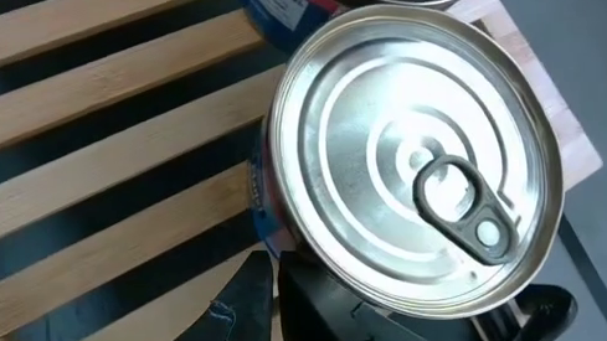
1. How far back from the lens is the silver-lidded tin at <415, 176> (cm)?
Maybe 10.4 cm.
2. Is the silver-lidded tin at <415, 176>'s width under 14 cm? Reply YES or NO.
YES
